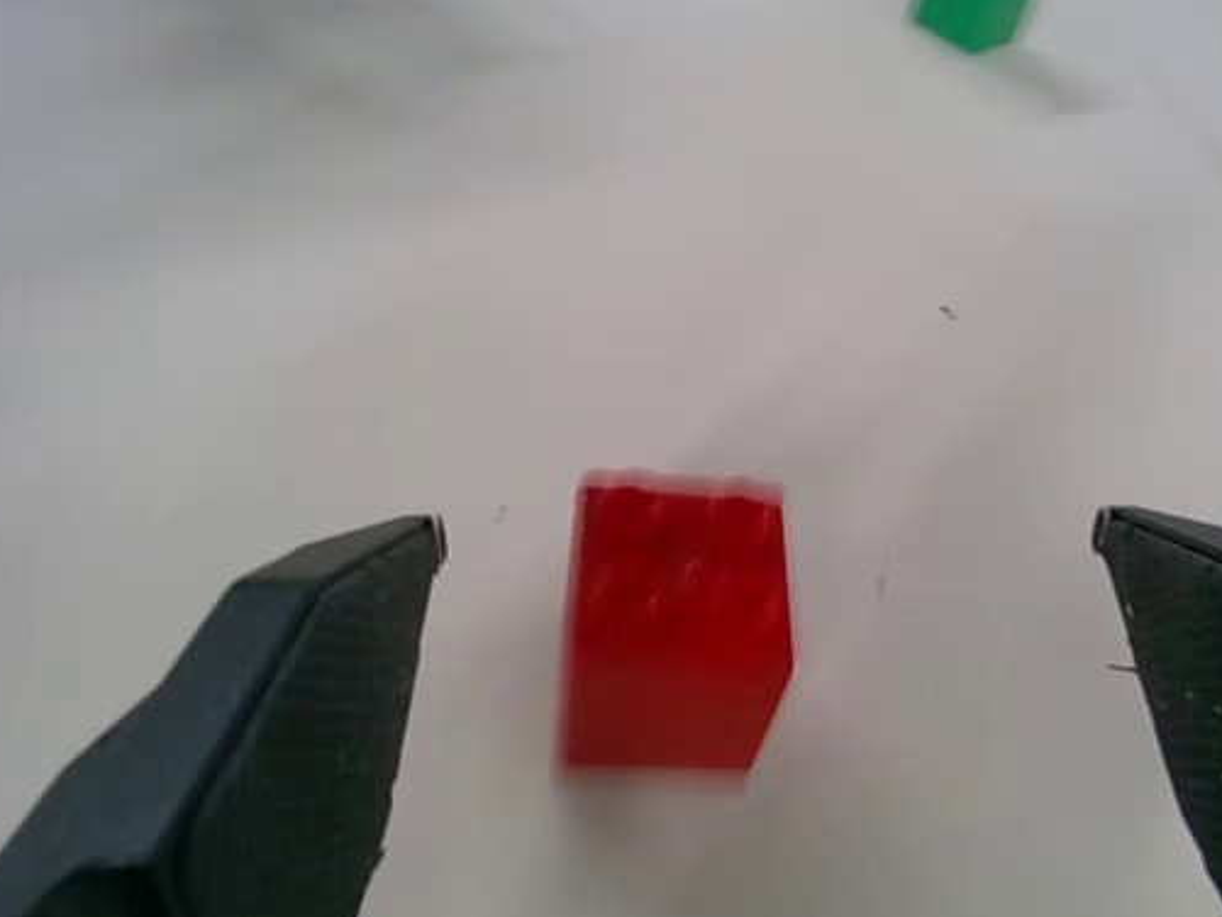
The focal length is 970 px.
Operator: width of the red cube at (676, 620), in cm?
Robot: 3.1 centimetres
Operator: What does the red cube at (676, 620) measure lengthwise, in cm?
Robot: 4.6 centimetres
